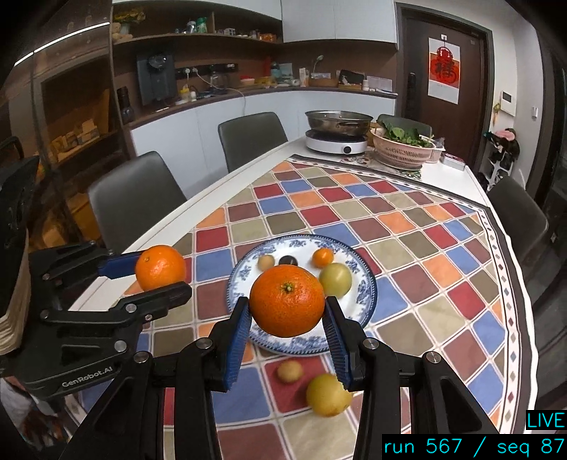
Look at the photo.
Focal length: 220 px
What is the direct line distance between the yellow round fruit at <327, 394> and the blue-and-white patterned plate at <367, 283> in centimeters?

around 17.8 cm

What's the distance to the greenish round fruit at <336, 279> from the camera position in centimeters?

around 28.0 cm

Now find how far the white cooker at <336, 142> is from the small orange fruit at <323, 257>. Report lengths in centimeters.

around 53.2 cm

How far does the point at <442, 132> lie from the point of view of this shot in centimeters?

around 156.1 cm

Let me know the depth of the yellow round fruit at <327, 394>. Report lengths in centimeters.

around 16.8 cm

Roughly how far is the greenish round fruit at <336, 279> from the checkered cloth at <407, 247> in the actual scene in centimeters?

around 19.0 cm

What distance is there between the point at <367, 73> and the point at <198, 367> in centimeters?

around 225.7 cm

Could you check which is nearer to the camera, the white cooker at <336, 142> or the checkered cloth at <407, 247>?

the checkered cloth

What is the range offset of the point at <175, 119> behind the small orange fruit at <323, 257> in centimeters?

around 51.2 cm

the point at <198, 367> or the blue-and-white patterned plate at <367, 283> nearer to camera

the point at <198, 367>

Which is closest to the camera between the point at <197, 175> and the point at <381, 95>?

the point at <197, 175>

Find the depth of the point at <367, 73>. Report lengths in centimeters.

around 145.0 cm

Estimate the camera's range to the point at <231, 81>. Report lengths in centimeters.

around 131.8 cm

